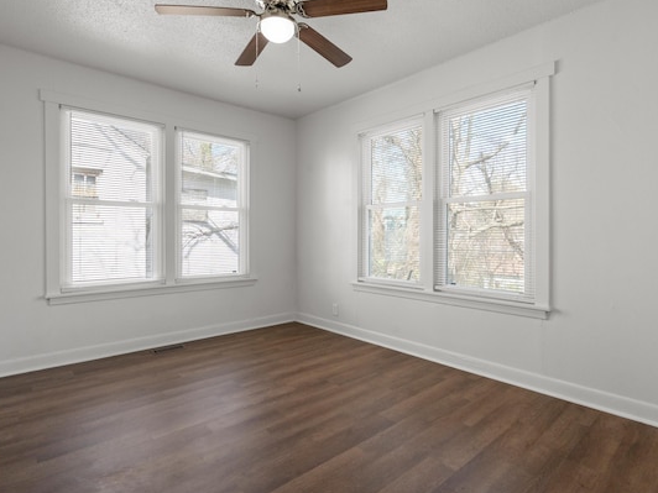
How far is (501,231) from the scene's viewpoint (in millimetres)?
3128

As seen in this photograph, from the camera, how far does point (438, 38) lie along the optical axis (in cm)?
303

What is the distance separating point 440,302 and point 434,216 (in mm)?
820

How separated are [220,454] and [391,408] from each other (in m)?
1.15

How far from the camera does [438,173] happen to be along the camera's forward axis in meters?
3.57

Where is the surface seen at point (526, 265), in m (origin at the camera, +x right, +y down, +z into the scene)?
(1.61, 0.15, 2.98)

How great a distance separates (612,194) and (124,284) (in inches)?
172

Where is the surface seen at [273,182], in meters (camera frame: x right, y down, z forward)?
(-0.73, -0.86, 5.05)

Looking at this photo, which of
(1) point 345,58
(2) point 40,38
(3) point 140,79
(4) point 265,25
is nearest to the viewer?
(4) point 265,25

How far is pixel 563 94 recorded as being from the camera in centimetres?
272

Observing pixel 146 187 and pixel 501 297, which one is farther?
pixel 146 187

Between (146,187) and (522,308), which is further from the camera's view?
(146,187)

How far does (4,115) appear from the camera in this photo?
3.28m

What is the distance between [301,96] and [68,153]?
2.43 m

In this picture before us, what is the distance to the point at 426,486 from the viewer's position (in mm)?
1772

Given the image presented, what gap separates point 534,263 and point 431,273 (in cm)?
95

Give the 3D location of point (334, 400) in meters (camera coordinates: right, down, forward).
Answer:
(0.04, 1.12, 2.71)

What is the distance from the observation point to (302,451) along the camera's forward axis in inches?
81.6

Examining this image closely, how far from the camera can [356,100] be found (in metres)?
4.37

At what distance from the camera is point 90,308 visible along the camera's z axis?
3737 mm

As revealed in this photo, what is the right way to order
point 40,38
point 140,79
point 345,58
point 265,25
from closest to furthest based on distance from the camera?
point 265,25 < point 345,58 < point 40,38 < point 140,79

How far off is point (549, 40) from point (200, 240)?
3923 mm
